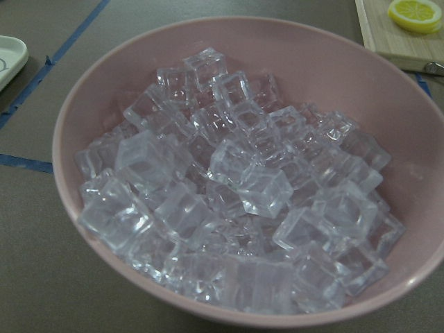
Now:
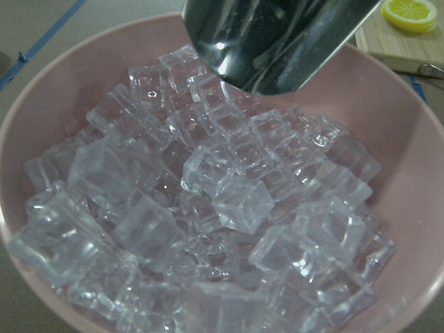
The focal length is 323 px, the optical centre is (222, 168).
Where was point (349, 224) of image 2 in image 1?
[363, 207]
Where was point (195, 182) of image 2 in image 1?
[221, 172]
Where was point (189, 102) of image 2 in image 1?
[212, 100]
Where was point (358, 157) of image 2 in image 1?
[369, 149]
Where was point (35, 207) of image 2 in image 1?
[89, 190]
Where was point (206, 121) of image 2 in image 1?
[227, 118]
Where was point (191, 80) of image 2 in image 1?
[213, 80]
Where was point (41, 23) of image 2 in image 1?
[64, 28]
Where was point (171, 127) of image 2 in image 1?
[196, 124]
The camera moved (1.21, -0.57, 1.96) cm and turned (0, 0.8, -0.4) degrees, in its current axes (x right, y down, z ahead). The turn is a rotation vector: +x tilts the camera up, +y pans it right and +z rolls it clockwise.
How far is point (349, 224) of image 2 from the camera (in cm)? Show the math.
Same point in image 1: (363, 207)
Lens distortion: small
Corrected for the turn = (363, 207) rotated by (0, -0.8, 0.4) degrees = (357, 208)
Parallax in y = 208 - 224 = -16 px
Pixels from centre = 208 - 168 = 40 px
Depth = (focal length * move down - pixels from centre * move ahead) / parallax = (323 * (-0.57) - 40 * 1.96) / (-16) = (-184.11 - 78.4) / (-16) = -262.51 / (-16) = 16.4 cm
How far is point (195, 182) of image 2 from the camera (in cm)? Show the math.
Same point in image 1: (221, 172)
Lens distortion: small
Corrected for the turn = (221, 172) rotated by (0, -0.8, 0.4) degrees = (216, 172)
Parallax in x = 216 - 195 = 21 px
Pixels from centre = 216 - 222 = -6 px
Depth = (focal length * move right - pixels from centre * move ahead) / parallax = (323 * 1.21 - (-6) * 1.96) / 21 = (390.83 - (-11.76)) / 21 = 402.59 / 21 = 19.2 cm
